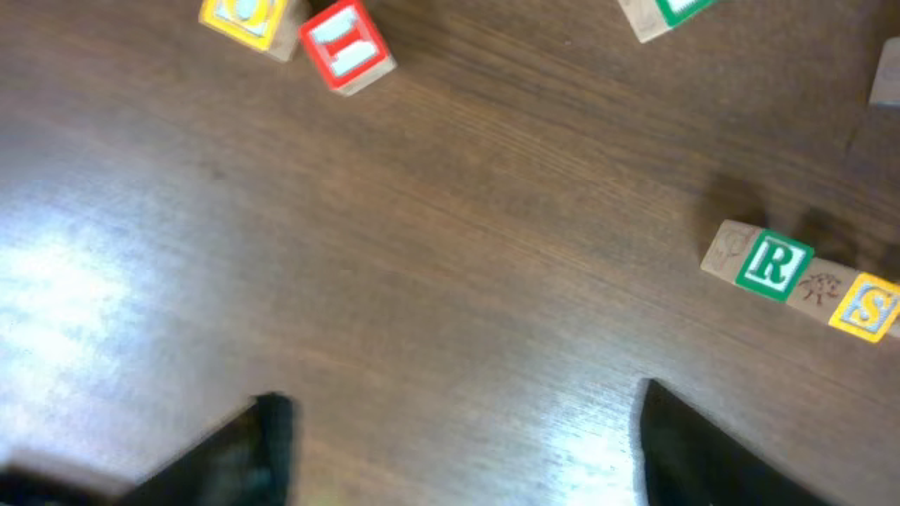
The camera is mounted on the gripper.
1. fingertips—the yellow corner block at (245, 20) distance, in cm? Answer in a sentence.
Distance from the claw tips to the yellow corner block at (245, 20) is estimated at 18.7 cm.
